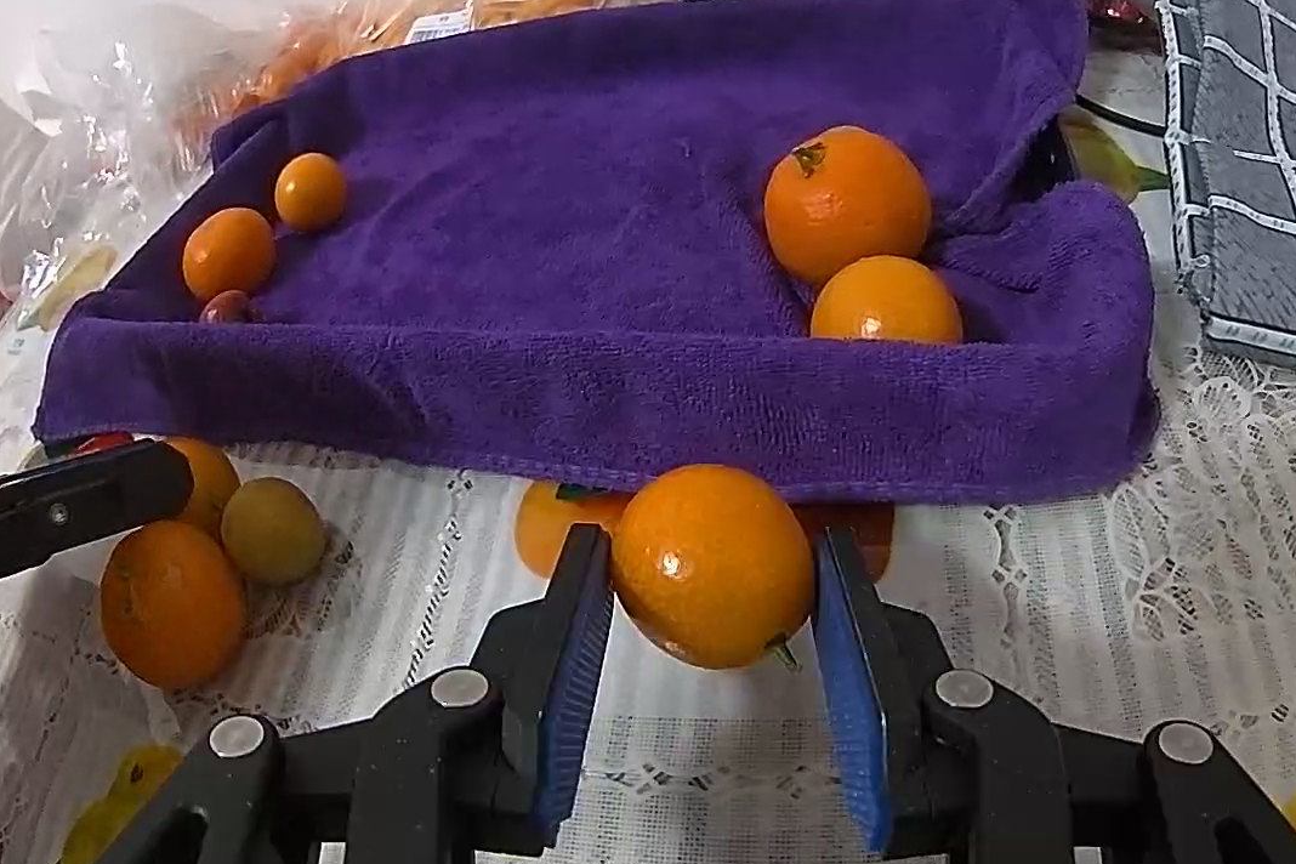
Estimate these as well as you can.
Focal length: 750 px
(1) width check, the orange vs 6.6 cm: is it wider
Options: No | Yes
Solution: No
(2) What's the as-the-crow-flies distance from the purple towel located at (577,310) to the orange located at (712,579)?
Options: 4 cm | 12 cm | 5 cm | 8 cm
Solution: 12 cm
